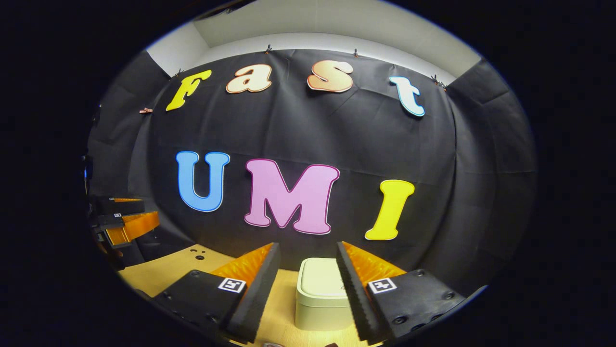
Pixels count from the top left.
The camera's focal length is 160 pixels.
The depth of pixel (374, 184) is 0.529 meters.
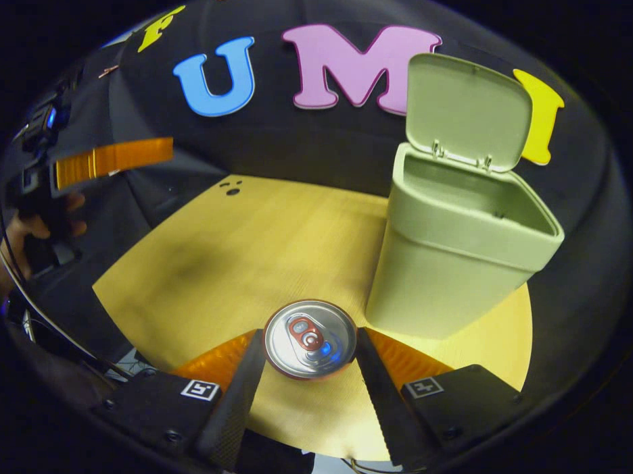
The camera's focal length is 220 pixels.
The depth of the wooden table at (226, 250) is 0.504 meters.
